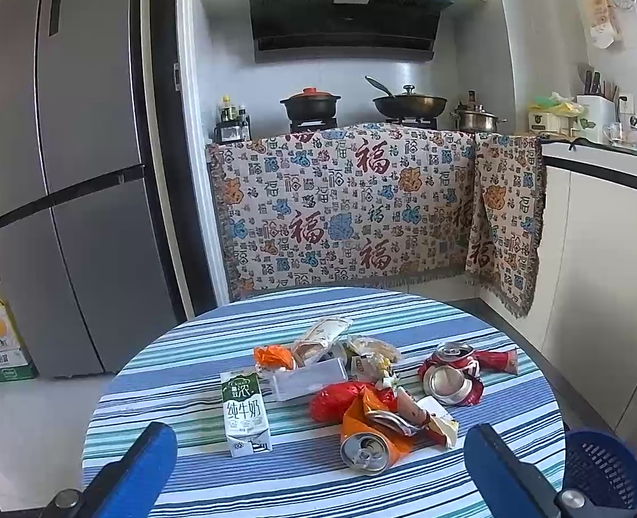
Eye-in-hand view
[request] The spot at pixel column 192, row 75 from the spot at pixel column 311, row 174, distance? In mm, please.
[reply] Looks like 523 millimeters.
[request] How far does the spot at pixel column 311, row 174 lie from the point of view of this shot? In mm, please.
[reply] Roughly 1139 millimeters from the viewpoint.
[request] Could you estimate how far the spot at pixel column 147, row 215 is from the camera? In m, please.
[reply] Maybe 1.052 meters.
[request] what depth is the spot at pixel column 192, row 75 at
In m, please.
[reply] The camera is 0.955 meters from the spot at pixel column 192, row 75.
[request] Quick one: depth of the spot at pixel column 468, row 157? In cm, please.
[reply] Its depth is about 118.0 centimeters.
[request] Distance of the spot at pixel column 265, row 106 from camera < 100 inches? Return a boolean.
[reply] true
